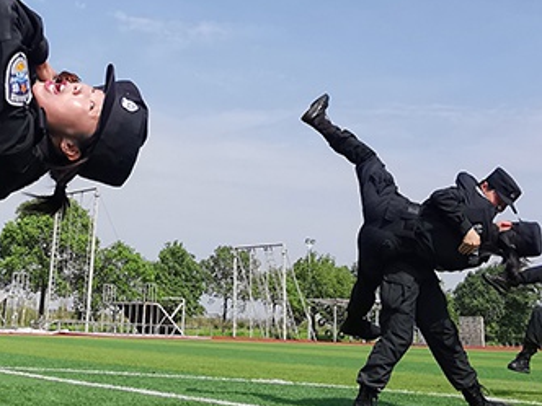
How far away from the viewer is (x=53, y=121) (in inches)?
93.9

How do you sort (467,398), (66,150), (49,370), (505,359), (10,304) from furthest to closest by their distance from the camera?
(10,304)
(505,359)
(49,370)
(467,398)
(66,150)

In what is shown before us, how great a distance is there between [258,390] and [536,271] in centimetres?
299

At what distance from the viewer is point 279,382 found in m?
8.86

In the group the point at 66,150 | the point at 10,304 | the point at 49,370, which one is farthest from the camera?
the point at 10,304

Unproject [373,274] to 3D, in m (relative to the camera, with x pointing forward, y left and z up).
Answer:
(6.13, -0.79, -0.58)

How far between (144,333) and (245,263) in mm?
15874

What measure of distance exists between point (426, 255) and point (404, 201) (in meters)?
0.48

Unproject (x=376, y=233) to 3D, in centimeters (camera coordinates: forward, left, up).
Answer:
(599, -79, -24)

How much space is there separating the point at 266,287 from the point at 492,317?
3124 centimetres

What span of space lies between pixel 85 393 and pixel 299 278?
72.7 meters

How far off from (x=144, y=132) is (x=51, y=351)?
1294cm

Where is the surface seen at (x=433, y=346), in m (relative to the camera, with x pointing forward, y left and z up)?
(5.81, -1.19, -1.09)

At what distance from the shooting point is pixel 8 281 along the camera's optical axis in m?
54.6

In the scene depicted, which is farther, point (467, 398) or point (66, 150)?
point (467, 398)

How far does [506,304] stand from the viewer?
7393cm

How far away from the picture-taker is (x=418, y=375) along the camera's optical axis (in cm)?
1227

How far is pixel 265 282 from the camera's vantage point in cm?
6013

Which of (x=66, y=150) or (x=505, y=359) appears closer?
(x=66, y=150)

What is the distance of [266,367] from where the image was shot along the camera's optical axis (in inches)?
527

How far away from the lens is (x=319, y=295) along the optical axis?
7748cm

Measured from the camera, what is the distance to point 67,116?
7.85 feet

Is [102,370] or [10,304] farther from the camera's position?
[10,304]
